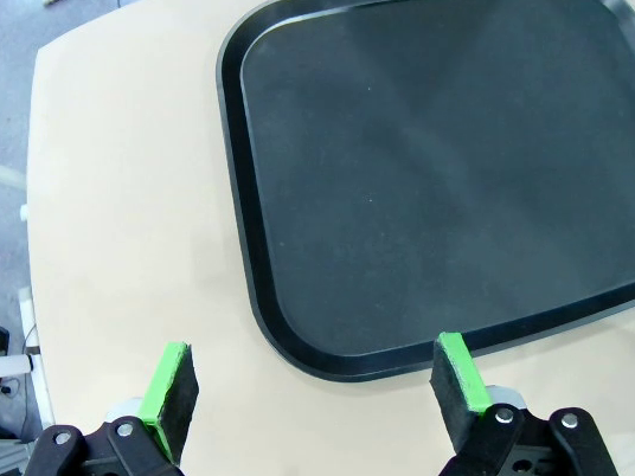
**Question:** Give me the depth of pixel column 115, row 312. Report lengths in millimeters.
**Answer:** Roughly 274 millimeters.

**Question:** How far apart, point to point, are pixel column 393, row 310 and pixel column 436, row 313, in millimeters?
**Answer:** Approximately 26 millimeters.

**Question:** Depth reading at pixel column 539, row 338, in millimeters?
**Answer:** 229 millimeters, roughly.

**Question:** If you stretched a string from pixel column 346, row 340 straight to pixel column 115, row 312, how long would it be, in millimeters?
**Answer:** I get 160 millimeters.

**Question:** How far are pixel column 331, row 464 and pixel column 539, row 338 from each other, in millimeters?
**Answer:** Around 150 millimeters.

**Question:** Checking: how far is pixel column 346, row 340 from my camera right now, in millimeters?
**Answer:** About 252 millimeters from the camera.

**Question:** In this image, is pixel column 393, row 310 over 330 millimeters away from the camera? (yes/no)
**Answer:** no

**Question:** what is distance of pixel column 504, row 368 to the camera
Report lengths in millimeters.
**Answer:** The camera is 243 millimeters from pixel column 504, row 368.

